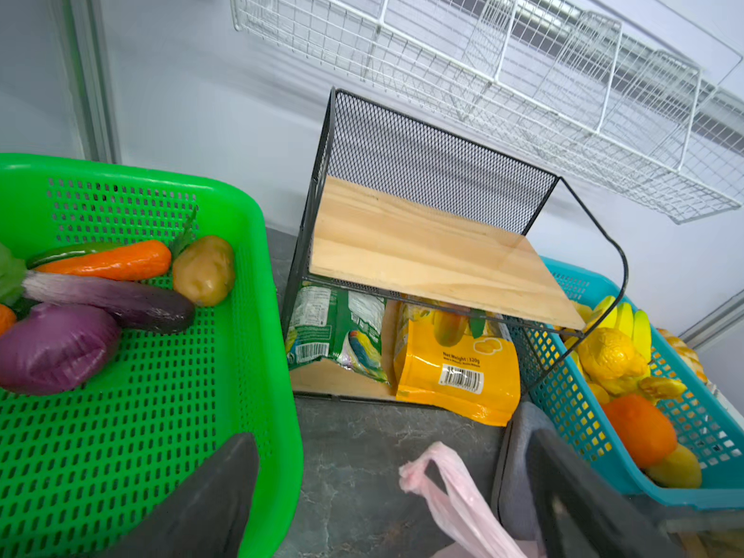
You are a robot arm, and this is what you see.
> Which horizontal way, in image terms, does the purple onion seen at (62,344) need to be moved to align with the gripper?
right
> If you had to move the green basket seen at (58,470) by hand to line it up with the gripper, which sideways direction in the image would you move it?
right
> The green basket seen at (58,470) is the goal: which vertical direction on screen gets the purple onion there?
down
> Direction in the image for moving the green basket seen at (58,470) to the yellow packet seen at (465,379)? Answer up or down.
up
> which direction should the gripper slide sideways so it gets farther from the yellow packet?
left
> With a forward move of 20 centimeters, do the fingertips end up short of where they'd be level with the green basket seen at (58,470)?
no
